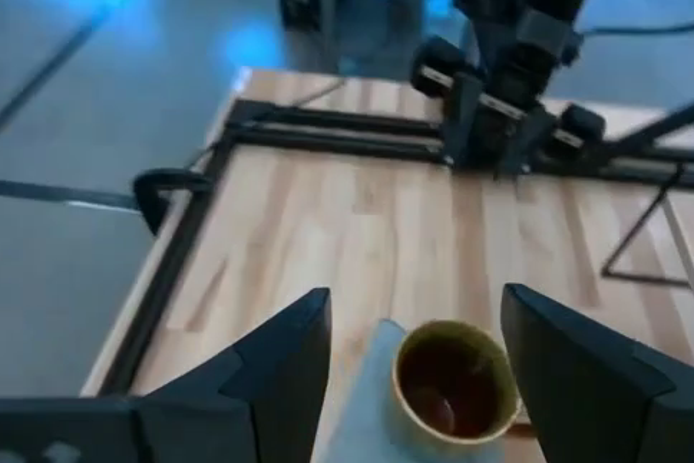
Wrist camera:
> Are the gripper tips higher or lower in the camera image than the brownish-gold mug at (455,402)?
higher
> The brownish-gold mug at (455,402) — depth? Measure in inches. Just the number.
17.3
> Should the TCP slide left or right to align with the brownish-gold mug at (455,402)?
right
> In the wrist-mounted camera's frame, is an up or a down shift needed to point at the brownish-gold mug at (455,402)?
down
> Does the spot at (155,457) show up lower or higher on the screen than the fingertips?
lower
